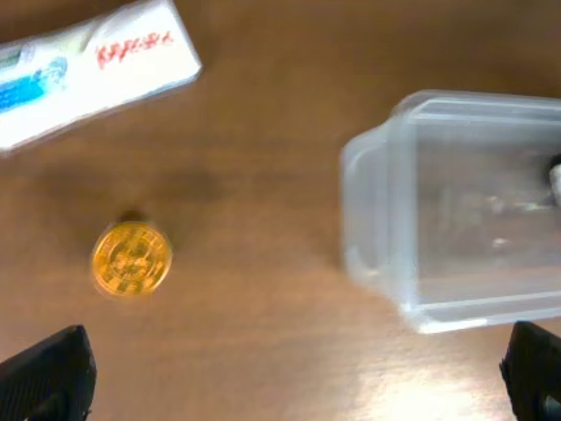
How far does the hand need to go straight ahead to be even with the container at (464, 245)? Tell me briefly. About 0.236 m.
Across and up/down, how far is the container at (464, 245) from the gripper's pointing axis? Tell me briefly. You'd move 0.137 m to the right and 0.125 m down.
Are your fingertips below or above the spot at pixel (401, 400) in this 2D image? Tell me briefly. The fingertips appear above the spot at pixel (401, 400) in the 2D image.
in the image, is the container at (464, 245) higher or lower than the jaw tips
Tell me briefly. In the image, the container at (464, 245) appears higher than the jaw tips.
